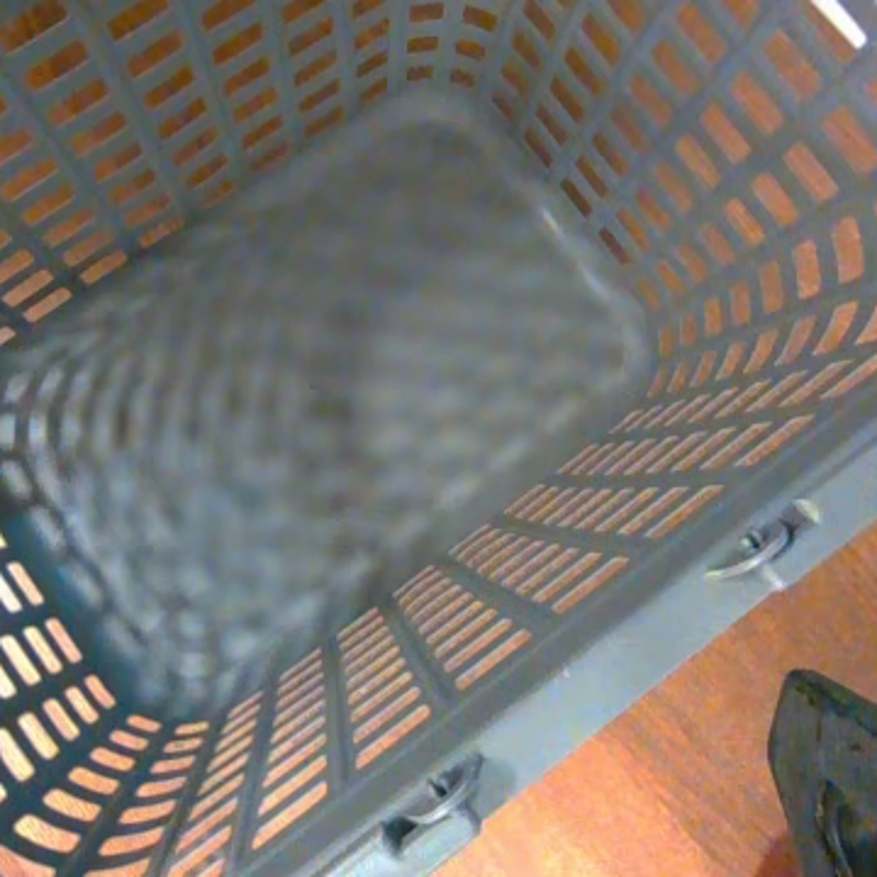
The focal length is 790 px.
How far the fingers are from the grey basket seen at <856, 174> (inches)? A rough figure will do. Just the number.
11
